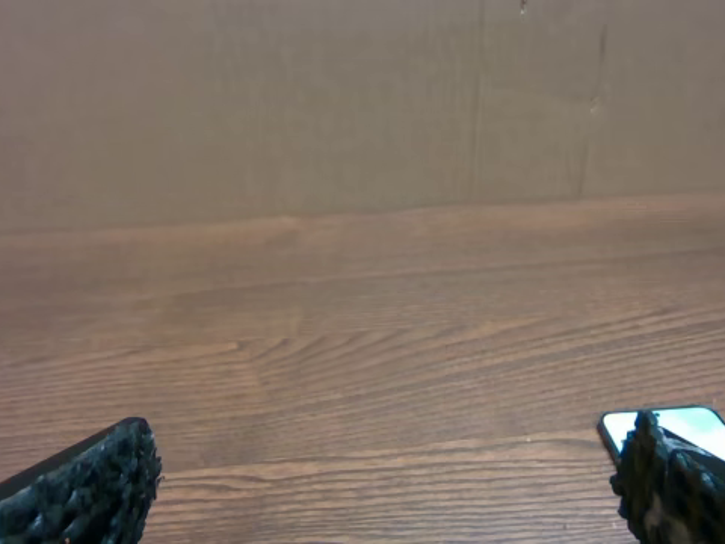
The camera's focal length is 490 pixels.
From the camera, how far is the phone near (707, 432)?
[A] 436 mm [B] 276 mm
[B]
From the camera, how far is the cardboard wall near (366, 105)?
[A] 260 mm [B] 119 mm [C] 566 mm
[C]
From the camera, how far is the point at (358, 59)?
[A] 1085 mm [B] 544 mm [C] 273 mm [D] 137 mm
[B]
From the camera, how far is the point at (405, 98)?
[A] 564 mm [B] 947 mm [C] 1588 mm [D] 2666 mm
[A]
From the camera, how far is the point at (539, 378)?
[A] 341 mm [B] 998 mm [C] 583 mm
[A]
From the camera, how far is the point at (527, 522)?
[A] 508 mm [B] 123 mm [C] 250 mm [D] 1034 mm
[C]
